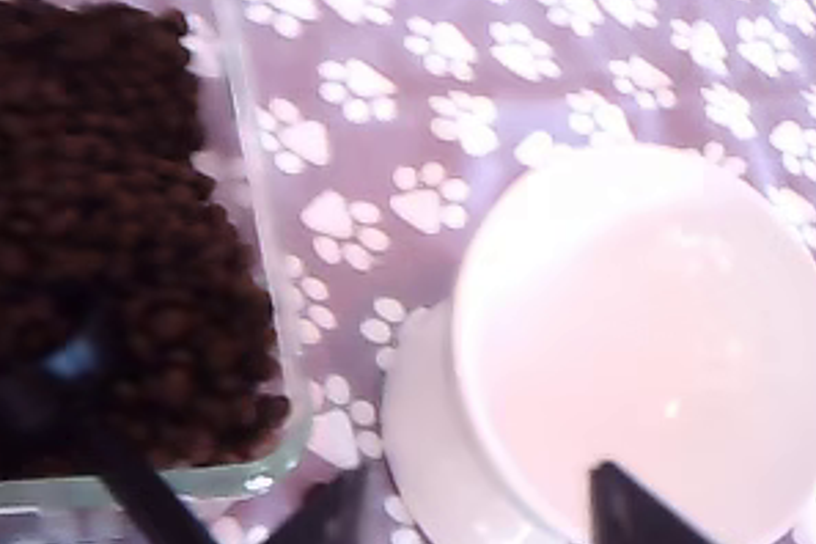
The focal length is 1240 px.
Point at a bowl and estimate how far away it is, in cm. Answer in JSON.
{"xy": [641, 322], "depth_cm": 41.0}
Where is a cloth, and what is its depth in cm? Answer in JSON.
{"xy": [462, 12], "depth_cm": 53.5}
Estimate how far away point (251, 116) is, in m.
0.369
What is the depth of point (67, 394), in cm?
31.5
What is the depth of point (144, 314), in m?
0.337
